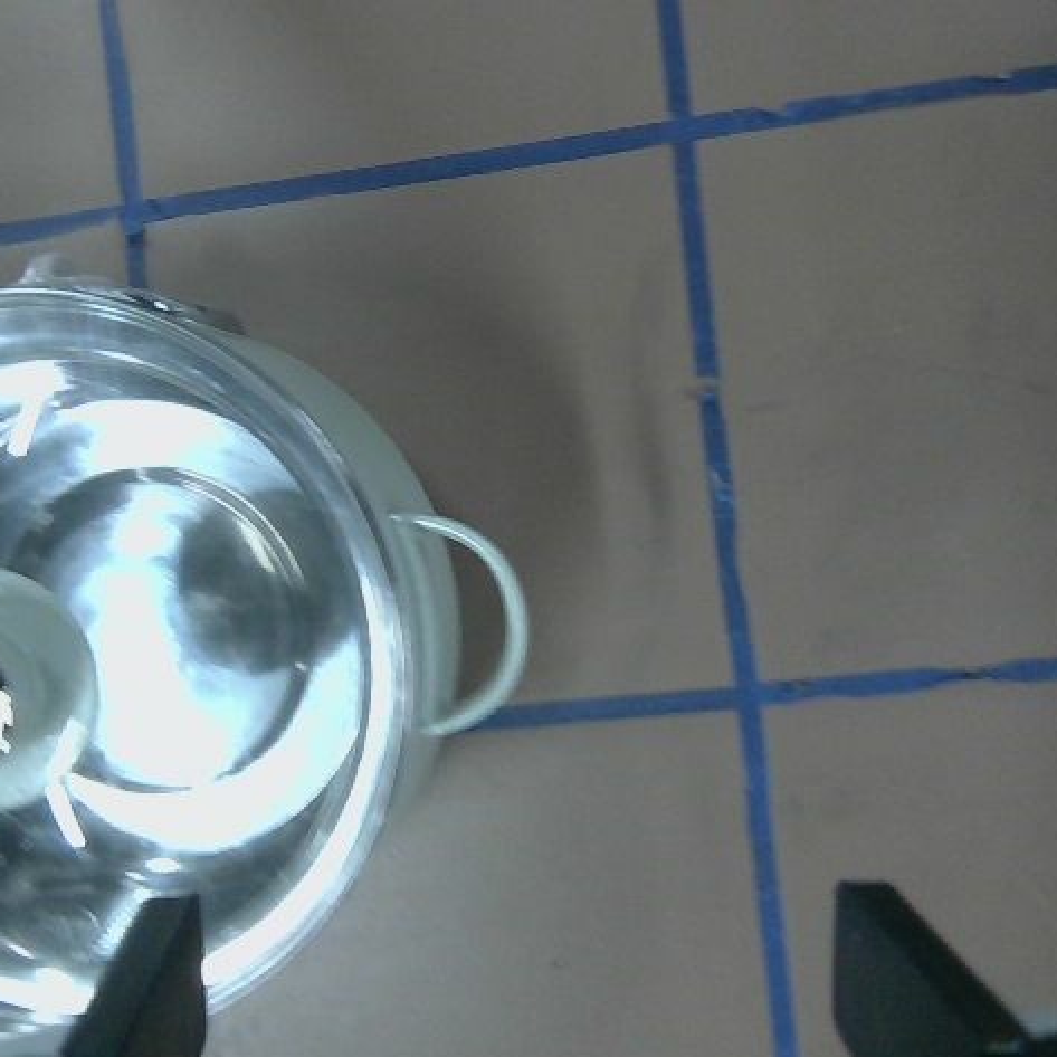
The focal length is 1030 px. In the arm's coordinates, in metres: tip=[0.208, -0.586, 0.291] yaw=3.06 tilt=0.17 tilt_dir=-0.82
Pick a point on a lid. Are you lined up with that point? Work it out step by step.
Lid: at (59, 649)
Going straight down, the gripper lands at: (549, 684)
Gap right in the image ≈ -0.136 m
Gap up in the image ≈ 0.032 m
Image right, in the arm's axes = (cos(yaw), sin(yaw)) = (cos(3.06), sin(3.06)) = (-0.997, 0.082)
Image up, in the arm's axes = (-sin(yaw), cos(yaw)) = (-0.082, -0.997)
Move = gap right * image right + gap up * image up = -0.136 * (-0.997, 0.082) + 0.032 * (-0.082, -0.997) = (0.133, -0.043) m
Target = tip + move = (0.208, -0.586) + (0.133, -0.043) = (0.341, -0.629) m
Distance to move = sqrt(0.133^2 + (-0.043)^2) = 0.140 m
Lined up (within 0.02 m)? 0.140 >= 0.02, so no
